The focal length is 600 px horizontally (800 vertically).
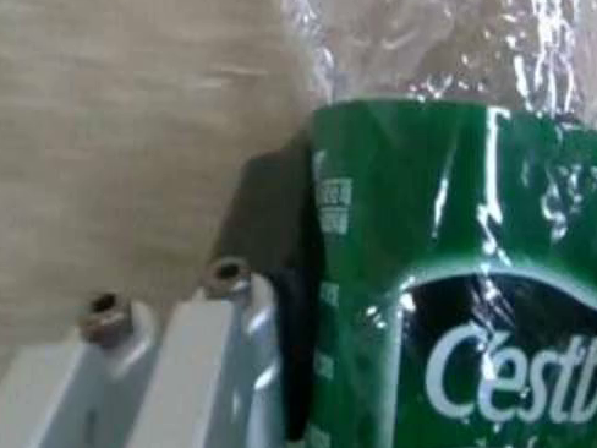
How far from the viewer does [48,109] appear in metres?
0.13

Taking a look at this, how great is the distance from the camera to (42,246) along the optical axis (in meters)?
0.14

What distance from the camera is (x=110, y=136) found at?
0.441ft

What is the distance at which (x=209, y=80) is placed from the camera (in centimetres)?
13.5

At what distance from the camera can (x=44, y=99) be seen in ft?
0.44

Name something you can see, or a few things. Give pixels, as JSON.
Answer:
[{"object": "clear bottle", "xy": [458, 148]}]

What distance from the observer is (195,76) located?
13.5cm

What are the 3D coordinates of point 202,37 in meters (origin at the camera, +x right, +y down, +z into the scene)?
(-0.021, -0.031, 0.135)

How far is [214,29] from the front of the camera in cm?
13.5

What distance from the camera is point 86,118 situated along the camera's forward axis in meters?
0.13

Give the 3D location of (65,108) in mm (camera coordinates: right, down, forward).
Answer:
(-48, -19, 134)

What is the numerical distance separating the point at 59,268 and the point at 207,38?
48 millimetres
